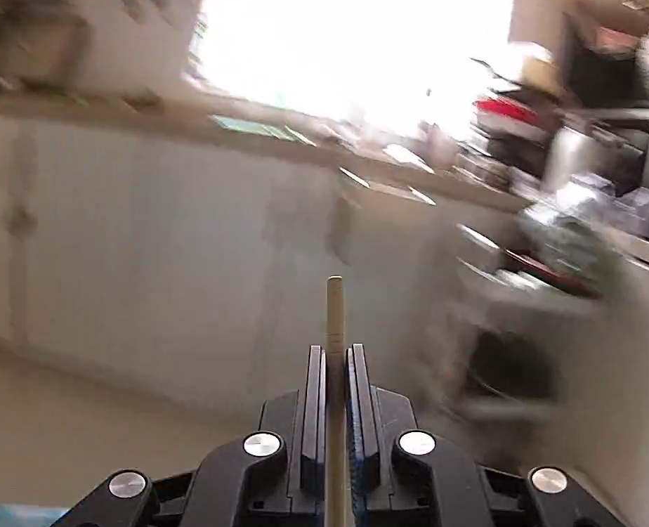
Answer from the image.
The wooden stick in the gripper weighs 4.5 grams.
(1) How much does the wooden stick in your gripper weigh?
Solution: The wooden stick weighs 4.5 grams.
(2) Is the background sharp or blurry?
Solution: The background is blurry, as if the camera was moving.
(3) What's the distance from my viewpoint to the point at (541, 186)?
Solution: The point at (541, 186) sits about 1.142 metres away.
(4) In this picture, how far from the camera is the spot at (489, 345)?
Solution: The spot at (489, 345) sits about 1.050 metres away.
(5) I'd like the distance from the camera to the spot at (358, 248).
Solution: Estimated at 0.930 metres.
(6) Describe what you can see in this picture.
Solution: Your black gripper holds a thin wooden stick upright in front of a pale wall, with a bright window above and a blurry clutter of items on the right.
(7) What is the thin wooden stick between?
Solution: The two black gripper jaws.
